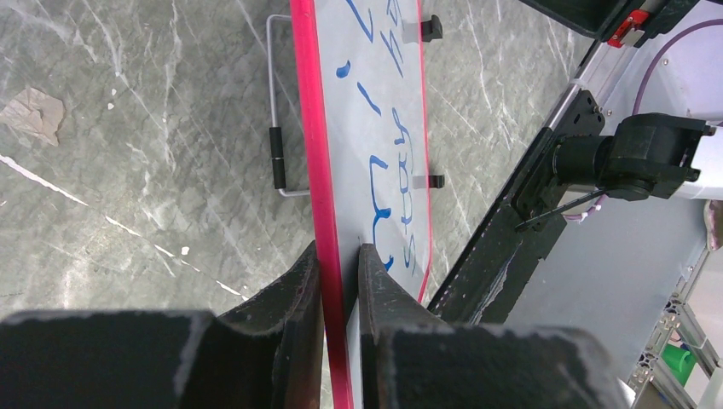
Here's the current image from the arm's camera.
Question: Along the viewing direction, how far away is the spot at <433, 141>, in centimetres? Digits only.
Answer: 40.3

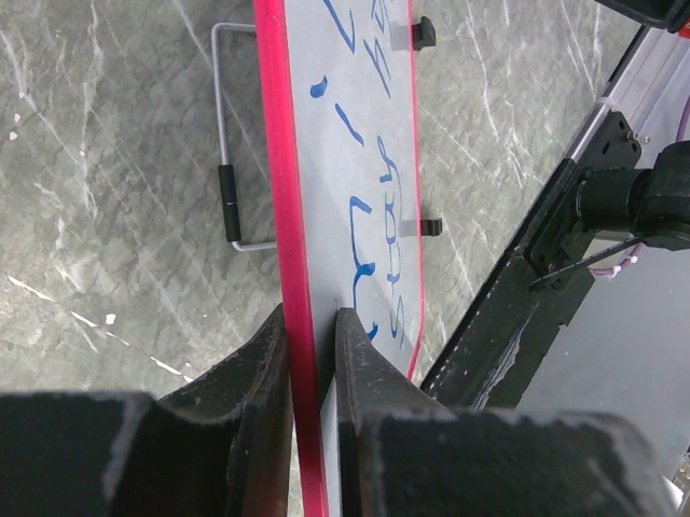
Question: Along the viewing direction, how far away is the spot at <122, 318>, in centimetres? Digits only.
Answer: 30.1

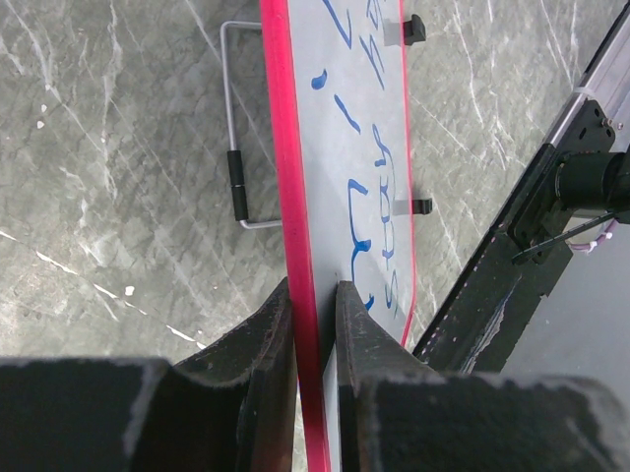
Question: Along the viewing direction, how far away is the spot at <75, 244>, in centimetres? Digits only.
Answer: 29.2

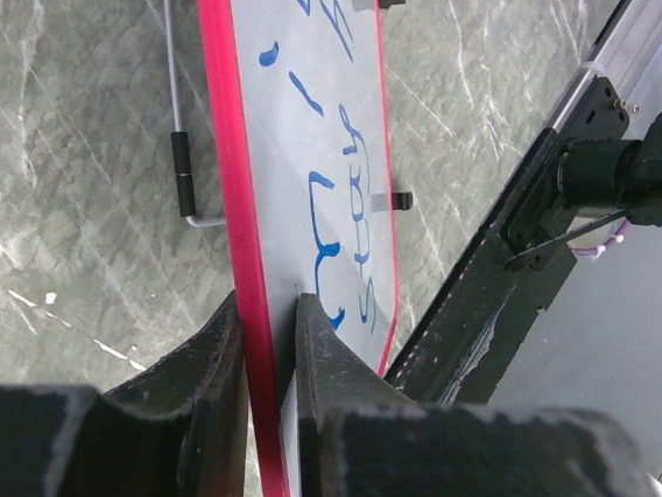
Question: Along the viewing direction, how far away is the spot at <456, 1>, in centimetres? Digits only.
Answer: 41.4

